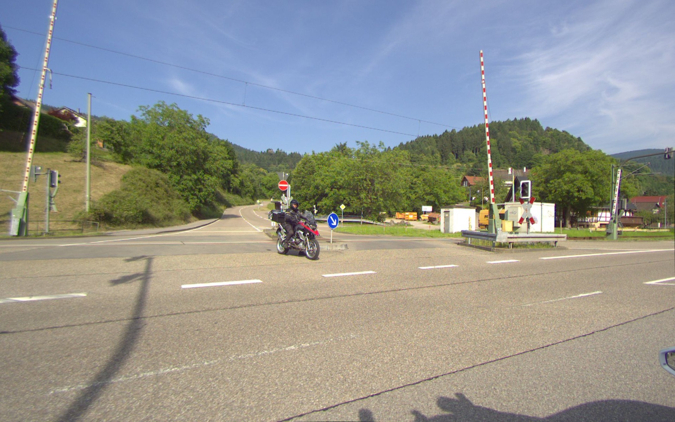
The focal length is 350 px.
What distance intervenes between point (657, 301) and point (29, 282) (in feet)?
38.1

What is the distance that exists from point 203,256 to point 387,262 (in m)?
5.35

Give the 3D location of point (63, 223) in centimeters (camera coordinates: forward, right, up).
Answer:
(2136, -1705, -59)

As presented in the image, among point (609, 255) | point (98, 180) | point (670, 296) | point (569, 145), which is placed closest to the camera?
point (670, 296)

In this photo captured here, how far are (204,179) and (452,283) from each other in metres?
45.6

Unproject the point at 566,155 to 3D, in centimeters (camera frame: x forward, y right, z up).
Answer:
(5263, 3438, 844)

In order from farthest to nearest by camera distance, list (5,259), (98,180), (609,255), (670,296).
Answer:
(98,180) > (609,255) > (5,259) > (670,296)

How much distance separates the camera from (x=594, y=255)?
12928mm

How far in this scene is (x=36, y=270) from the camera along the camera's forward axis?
7.55 m

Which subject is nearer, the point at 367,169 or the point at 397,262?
the point at 397,262

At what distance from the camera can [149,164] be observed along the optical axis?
41.8 metres

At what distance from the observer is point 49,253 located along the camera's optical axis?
32.3 ft

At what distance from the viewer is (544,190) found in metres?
54.8

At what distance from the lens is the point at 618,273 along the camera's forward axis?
9181 mm

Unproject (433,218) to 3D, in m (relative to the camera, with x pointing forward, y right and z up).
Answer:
(60.50, 16.37, -0.77)

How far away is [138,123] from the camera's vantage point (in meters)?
41.8

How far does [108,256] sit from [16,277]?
10.1ft

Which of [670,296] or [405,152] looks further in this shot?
[405,152]

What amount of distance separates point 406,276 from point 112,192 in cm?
2683

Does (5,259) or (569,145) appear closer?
(5,259)

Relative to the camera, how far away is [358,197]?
5313 cm

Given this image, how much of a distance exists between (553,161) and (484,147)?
44.5m

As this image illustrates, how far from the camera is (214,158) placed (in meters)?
49.3
